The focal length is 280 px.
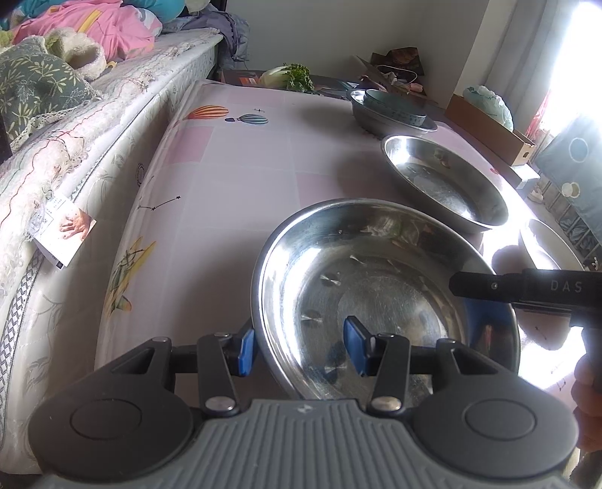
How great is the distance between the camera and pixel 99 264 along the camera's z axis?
29.9cm

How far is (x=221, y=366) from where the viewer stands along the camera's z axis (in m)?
0.08

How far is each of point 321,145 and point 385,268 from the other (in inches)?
8.66

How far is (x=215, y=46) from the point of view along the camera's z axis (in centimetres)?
112.5

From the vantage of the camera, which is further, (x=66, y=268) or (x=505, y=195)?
(x=505, y=195)

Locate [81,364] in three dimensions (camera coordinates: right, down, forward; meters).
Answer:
(-0.253, 0.122, 0.228)

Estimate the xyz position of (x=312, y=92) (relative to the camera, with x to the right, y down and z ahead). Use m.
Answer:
(0.021, -0.380, 0.566)

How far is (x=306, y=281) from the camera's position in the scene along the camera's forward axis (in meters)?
0.18

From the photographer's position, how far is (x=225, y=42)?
113.5cm

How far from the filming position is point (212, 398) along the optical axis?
0.203ft

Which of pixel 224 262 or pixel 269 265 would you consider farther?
pixel 224 262

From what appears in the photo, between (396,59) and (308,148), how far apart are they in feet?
5.64

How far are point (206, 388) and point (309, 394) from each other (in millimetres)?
63

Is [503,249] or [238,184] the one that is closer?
[238,184]

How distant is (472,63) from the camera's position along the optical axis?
1.09 metres

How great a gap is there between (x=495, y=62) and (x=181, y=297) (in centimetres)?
188.0

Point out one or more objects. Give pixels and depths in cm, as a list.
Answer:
- pink patterned table (241,177): 27.7 cm

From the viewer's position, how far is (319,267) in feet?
0.63
